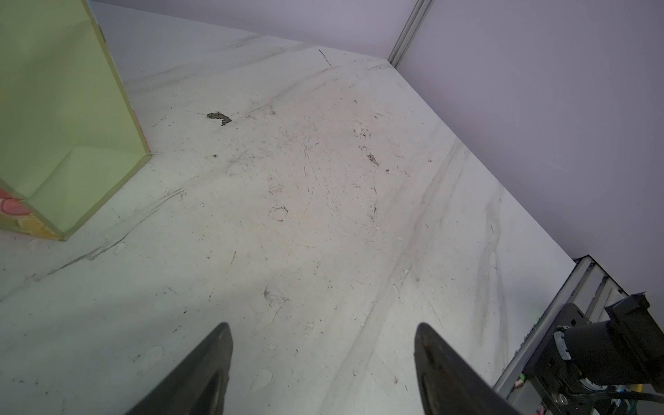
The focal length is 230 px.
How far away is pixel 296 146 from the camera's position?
1.199ft

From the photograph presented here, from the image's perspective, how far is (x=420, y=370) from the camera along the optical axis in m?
0.091

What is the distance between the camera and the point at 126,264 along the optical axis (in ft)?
0.660

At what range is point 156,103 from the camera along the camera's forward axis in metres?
0.312

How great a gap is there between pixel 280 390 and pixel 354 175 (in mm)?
276

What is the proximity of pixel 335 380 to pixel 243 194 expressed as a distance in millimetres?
205

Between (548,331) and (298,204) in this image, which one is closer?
(298,204)

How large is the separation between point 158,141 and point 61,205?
0.119m

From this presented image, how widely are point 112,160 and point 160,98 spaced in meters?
0.141

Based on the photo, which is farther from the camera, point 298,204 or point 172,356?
point 298,204

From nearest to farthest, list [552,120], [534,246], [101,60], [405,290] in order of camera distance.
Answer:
[101,60]
[405,290]
[534,246]
[552,120]

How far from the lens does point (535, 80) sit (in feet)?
1.753

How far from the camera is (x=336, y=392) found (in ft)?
0.670

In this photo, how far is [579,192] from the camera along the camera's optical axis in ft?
1.673

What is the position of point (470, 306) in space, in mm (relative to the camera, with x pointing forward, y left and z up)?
(314, -195, -129)

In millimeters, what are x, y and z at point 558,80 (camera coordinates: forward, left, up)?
(505, -504, 249)

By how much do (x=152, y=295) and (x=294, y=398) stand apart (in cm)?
14.3

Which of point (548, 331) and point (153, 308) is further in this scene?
point (548, 331)

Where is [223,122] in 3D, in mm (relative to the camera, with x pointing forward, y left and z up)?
(338, 148, 110)

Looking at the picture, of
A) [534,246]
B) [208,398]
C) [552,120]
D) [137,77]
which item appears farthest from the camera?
[552,120]

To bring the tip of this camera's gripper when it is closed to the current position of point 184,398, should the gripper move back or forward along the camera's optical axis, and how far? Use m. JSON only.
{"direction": "back", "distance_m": 0.030}

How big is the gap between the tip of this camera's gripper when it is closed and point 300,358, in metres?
0.141

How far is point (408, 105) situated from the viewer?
0.619 meters

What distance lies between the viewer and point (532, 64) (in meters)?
0.535

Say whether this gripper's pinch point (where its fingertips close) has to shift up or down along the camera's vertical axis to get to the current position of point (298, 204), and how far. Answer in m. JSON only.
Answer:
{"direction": "up", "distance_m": 0.050}

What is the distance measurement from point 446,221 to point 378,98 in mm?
330

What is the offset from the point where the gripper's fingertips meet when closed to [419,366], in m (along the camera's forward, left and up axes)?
(-0.003, -0.037, -0.008)
